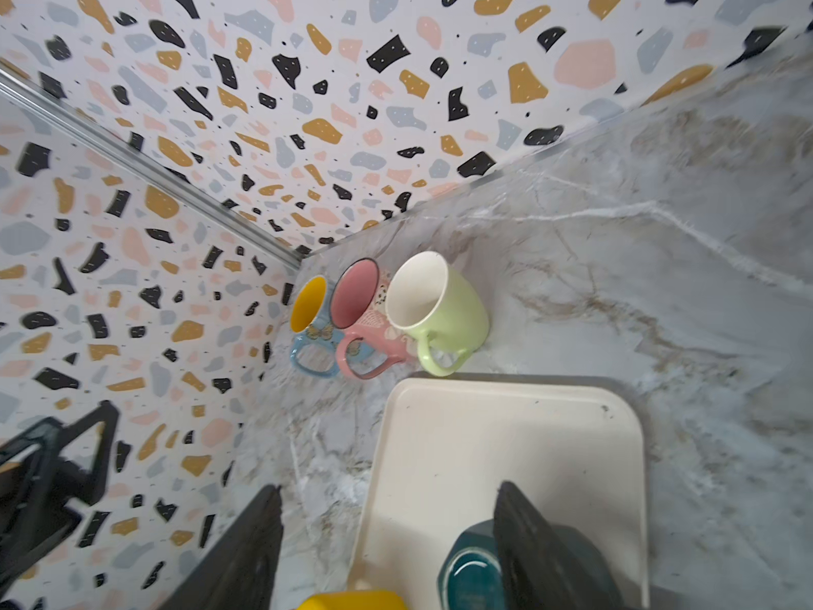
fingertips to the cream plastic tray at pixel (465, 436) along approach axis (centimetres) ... 20.1
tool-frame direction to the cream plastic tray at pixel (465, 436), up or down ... down
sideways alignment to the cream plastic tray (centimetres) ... right 8.4
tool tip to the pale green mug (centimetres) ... 26.4
